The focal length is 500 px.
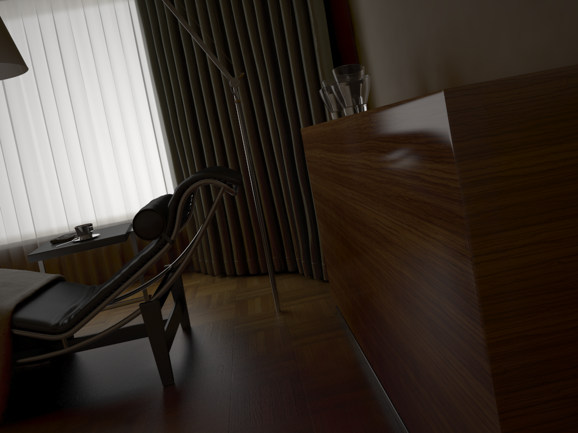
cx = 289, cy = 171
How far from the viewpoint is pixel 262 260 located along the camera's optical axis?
10.8 feet

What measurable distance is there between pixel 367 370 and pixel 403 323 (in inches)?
30.3

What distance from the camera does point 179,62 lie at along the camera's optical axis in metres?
3.38

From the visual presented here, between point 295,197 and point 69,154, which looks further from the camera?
point 69,154

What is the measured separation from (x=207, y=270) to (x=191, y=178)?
67.7 inches

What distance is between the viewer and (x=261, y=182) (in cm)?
319

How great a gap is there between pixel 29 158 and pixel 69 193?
0.38 metres

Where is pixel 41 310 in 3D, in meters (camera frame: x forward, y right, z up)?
(2.06, -1.02, -0.57)

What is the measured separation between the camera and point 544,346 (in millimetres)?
688

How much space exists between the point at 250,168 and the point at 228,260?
1.11 m

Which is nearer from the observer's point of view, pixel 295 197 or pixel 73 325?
pixel 73 325

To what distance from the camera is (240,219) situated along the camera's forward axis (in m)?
3.29

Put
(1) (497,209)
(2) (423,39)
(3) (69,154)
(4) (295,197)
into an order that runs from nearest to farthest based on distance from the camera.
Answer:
(1) (497,209) → (2) (423,39) → (4) (295,197) → (3) (69,154)

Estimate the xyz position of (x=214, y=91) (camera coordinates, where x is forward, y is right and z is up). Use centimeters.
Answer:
(324, -48, 52)

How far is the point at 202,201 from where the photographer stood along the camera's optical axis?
135 inches

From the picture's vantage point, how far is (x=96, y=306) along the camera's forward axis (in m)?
1.97

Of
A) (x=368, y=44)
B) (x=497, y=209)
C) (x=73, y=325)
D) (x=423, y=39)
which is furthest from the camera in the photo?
(x=368, y=44)

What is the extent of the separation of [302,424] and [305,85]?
1.80m

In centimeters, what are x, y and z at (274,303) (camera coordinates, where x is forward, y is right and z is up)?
(270, -8, -71)

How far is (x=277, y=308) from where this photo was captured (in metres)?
2.55

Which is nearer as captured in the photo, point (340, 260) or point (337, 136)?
point (337, 136)

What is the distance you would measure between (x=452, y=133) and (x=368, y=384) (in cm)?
128

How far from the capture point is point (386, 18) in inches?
85.2
